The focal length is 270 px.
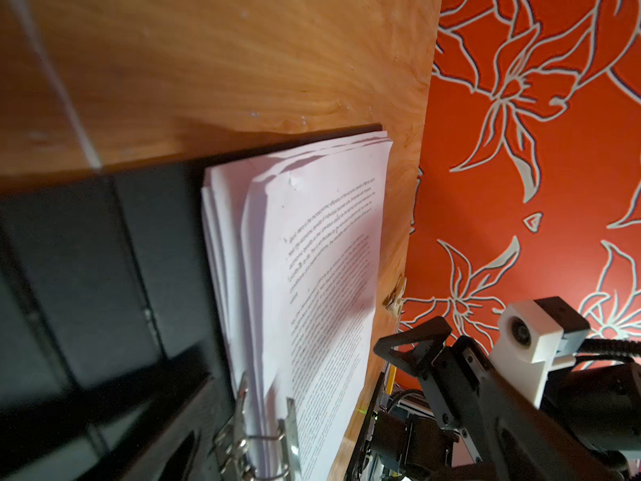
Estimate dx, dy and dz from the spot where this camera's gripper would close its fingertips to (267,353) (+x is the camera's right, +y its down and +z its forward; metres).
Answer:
(-0.031, -0.003, 0.025)

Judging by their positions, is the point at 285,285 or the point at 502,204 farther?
the point at 502,204

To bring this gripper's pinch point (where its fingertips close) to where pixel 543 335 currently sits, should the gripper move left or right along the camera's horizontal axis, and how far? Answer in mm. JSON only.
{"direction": "right", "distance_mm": 138}

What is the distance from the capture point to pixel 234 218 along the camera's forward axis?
0.095 m

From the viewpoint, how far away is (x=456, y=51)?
0.513 meters

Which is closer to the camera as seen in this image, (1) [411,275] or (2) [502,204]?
(2) [502,204]

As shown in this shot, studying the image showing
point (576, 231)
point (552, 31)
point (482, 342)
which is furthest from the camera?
point (482, 342)

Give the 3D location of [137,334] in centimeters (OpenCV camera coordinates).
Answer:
(-4.8, 2.3, 7.8)

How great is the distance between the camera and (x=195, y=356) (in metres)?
0.099

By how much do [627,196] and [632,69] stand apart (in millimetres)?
209

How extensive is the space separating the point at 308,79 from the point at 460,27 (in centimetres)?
56.7

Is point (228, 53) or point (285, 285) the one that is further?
point (285, 285)

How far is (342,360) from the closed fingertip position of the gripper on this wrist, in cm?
17.8

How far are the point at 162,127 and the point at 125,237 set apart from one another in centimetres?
2.8

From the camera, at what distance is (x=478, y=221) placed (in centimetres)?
59.2

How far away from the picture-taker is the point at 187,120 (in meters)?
0.080

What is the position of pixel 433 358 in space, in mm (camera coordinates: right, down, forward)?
(119, 114, 273)

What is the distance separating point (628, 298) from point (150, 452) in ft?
2.655

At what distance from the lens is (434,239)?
65.6cm

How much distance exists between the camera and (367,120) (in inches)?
8.44

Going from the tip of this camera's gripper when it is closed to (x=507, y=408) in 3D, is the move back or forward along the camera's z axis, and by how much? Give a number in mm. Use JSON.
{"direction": "back", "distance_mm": 20}

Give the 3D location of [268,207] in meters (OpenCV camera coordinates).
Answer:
(-0.019, -0.012, 0.102)

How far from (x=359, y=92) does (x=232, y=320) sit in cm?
16.4

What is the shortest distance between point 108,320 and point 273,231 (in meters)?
0.055

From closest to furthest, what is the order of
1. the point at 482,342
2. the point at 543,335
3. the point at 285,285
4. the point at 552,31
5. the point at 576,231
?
the point at 285,285
the point at 543,335
the point at 552,31
the point at 576,231
the point at 482,342

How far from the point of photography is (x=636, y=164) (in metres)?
0.433

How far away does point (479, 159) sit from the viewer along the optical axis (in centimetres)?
55.2
